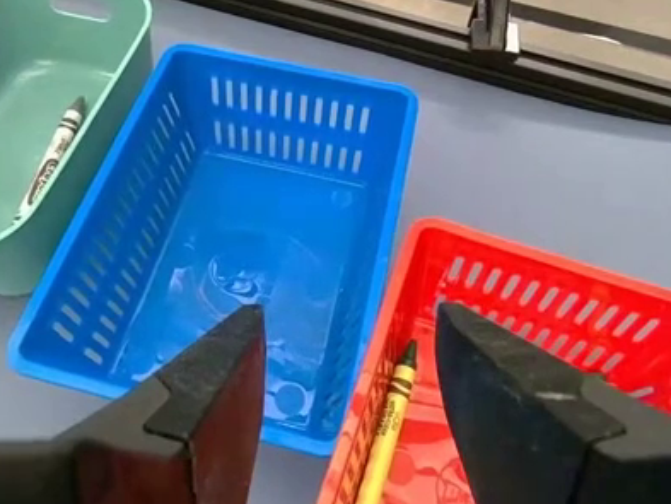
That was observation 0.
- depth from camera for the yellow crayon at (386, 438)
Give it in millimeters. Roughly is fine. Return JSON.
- {"answer_mm": 211}
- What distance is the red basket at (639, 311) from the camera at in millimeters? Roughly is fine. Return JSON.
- {"answer_mm": 201}
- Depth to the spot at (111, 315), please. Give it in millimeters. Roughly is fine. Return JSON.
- {"answer_mm": 221}
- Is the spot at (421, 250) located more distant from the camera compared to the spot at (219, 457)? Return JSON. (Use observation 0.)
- {"answer": true}
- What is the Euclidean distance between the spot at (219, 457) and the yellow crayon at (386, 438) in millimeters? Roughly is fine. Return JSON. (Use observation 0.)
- {"answer_mm": 151}
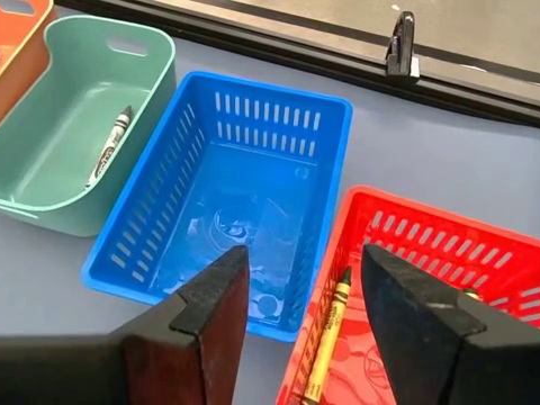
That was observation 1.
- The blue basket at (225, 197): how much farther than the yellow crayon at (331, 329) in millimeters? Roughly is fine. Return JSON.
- {"answer_mm": 53}
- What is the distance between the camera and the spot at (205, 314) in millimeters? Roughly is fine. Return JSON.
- {"answer_mm": 66}
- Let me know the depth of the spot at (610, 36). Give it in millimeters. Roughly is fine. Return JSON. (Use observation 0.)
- {"answer_mm": 1643}
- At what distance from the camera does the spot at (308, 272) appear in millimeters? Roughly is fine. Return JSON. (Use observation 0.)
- {"answer_mm": 251}
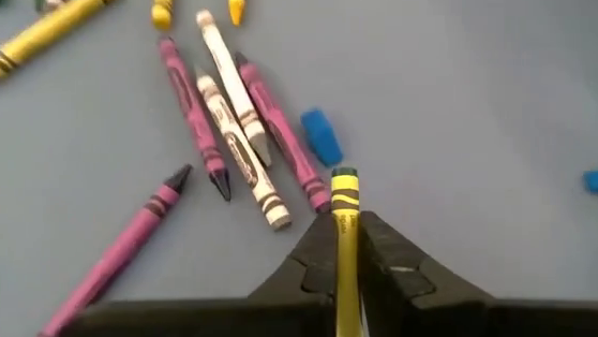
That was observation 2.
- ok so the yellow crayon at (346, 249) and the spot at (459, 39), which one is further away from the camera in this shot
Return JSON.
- {"answer": "spot at (459, 39)"}
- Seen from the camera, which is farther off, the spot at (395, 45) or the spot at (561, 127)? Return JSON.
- {"answer": "spot at (395, 45)"}
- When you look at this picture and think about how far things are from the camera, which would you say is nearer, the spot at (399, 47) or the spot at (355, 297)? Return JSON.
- {"answer": "spot at (355, 297)"}
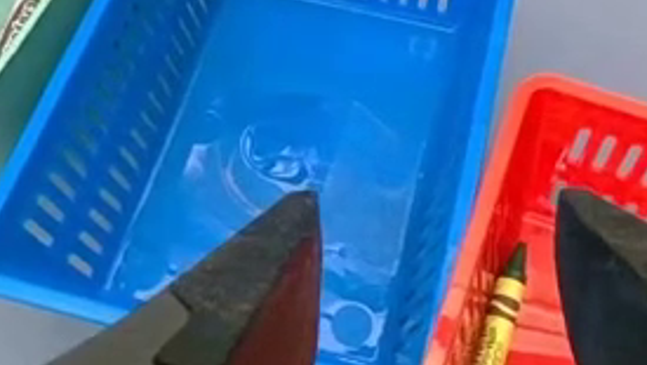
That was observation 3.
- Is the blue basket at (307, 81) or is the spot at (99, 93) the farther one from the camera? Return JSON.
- {"answer": "blue basket at (307, 81)"}
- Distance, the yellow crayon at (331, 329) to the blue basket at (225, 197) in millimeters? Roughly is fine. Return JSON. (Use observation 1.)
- {"answer_mm": 114}
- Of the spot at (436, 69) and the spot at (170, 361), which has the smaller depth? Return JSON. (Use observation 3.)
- {"answer": "spot at (170, 361)"}
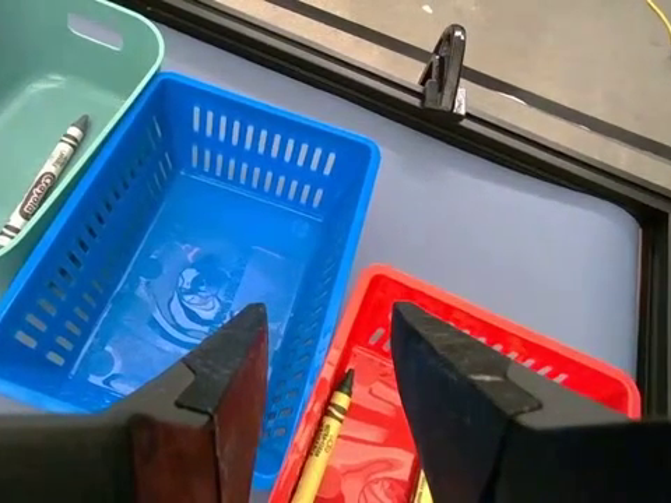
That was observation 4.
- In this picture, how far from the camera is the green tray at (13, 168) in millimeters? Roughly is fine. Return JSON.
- {"answer_mm": 224}
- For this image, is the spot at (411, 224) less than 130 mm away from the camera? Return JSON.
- {"answer": false}
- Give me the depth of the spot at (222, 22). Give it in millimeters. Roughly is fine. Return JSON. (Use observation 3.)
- {"answer_mm": 274}
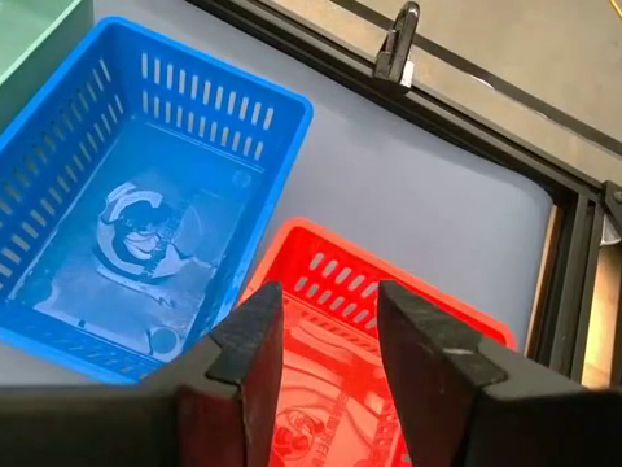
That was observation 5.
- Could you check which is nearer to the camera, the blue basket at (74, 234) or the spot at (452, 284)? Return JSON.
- {"answer": "blue basket at (74, 234)"}
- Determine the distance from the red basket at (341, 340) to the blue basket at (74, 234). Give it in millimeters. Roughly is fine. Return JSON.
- {"answer_mm": 147}
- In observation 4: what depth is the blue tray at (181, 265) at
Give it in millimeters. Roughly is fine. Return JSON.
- {"answer_mm": 222}
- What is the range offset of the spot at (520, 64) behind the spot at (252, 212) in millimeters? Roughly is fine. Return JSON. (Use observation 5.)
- {"answer_mm": 1524}
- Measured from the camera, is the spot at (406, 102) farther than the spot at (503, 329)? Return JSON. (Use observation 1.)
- {"answer": true}
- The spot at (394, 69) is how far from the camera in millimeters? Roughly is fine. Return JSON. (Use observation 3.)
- {"answer_mm": 263}
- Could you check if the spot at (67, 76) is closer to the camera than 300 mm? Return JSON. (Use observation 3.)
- {"answer": true}
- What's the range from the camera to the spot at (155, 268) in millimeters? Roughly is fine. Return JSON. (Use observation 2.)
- {"answer_mm": 139}
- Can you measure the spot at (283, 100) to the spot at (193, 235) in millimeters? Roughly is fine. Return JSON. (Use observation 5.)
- {"answer_mm": 84}
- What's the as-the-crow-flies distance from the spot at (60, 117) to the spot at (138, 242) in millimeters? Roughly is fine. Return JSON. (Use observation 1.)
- {"answer_mm": 141}
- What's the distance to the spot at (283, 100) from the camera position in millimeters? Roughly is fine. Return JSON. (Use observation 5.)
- {"answer_mm": 209}
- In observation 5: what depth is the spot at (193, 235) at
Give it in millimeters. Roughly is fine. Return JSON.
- {"answer_mm": 224}
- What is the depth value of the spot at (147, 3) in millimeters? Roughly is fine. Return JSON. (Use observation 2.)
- {"answer_mm": 197}
